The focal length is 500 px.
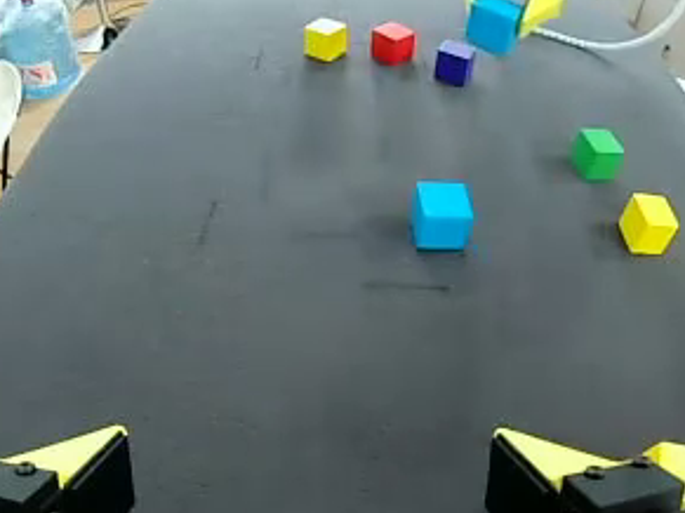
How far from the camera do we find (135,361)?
0.249 m

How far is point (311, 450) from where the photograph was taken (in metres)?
0.225

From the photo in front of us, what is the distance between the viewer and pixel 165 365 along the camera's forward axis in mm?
248

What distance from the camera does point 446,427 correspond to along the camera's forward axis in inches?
9.22

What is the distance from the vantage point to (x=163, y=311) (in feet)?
0.888

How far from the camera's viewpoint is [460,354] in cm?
26.1

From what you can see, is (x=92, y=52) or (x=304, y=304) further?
(x=92, y=52)

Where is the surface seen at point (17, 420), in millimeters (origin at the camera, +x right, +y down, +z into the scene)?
(-176, 91, 218)

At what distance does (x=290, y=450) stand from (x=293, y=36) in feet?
1.393

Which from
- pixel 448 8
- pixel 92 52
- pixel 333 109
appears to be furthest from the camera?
pixel 92 52

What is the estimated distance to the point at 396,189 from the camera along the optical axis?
0.341 meters

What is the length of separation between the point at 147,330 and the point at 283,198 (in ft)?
0.419

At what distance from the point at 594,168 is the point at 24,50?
203.9cm

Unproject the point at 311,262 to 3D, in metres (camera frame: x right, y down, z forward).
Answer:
(-0.018, 0.004, 0.298)

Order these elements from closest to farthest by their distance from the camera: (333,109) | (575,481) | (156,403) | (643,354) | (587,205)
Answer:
(575,481) < (156,403) < (643,354) < (587,205) < (333,109)

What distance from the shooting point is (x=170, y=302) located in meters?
0.275

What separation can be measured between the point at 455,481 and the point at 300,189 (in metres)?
0.213

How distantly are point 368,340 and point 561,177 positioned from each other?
21.1 cm

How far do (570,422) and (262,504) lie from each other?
0.535 feet

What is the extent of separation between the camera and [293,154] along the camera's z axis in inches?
14.26

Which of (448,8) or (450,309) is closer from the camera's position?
(450,309)

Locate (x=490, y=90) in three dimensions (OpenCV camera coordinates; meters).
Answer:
(0.141, -0.155, 0.434)

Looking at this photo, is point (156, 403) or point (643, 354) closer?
point (156, 403)
